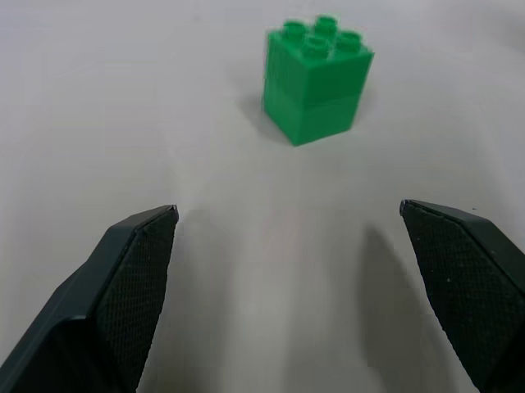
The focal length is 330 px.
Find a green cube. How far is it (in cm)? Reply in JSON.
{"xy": [317, 63], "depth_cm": 12.4}
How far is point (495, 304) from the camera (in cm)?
6.1
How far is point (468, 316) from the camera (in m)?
0.07
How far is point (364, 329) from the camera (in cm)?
9.2
